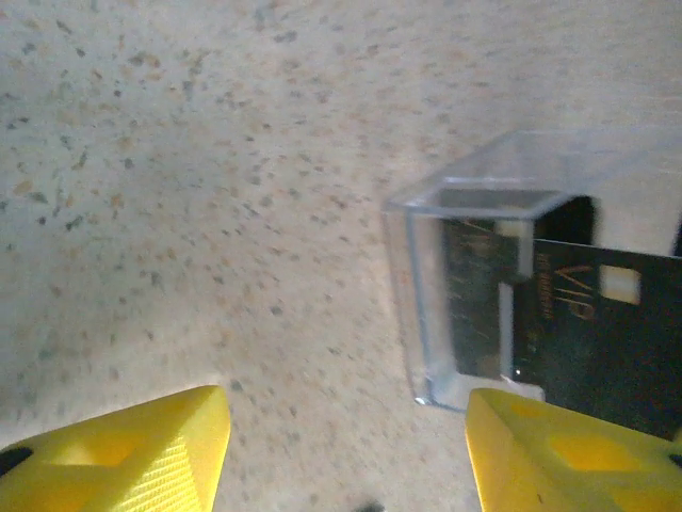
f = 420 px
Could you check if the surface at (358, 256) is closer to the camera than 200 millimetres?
yes
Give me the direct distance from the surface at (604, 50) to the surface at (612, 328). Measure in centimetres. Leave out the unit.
19.0
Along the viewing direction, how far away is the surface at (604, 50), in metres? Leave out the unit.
0.240
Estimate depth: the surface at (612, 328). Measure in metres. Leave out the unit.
0.134
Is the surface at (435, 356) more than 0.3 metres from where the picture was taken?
no
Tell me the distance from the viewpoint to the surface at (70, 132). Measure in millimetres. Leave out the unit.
86
